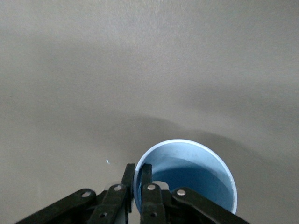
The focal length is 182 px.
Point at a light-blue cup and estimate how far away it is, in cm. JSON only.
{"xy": [196, 173], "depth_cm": 18.0}
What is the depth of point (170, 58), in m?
0.20
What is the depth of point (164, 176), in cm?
19.4
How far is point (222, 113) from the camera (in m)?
0.21
